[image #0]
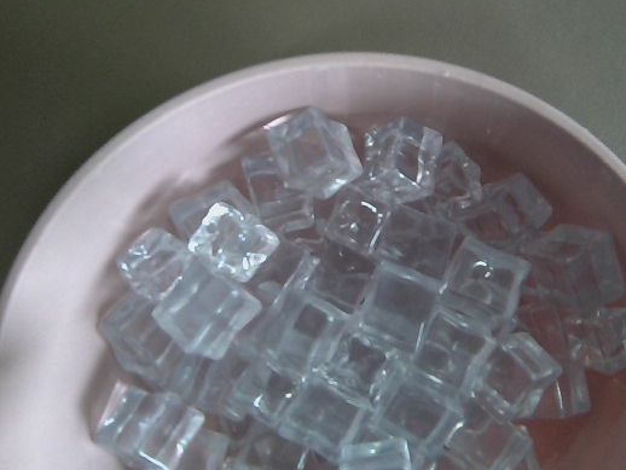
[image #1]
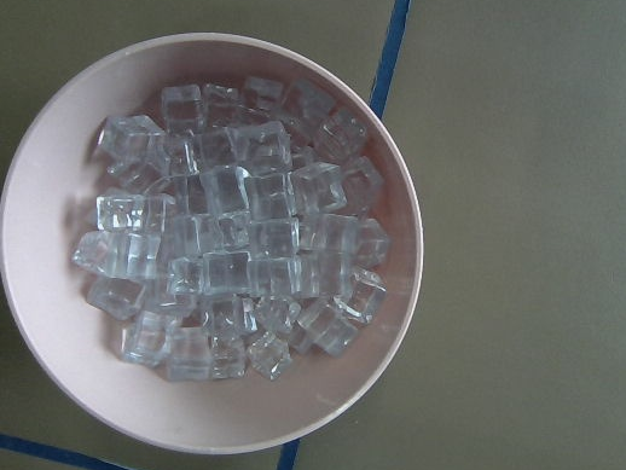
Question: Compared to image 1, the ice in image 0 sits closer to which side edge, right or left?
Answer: Right

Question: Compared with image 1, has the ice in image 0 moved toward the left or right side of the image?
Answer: Right

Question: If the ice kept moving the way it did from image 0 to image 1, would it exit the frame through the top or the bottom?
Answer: The bottom

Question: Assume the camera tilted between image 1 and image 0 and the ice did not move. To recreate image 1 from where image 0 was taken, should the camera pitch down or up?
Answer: Up

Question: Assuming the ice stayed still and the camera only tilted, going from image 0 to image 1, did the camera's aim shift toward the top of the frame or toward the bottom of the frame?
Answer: Toward the top of the frame

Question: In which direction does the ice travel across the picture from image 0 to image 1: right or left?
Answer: Left

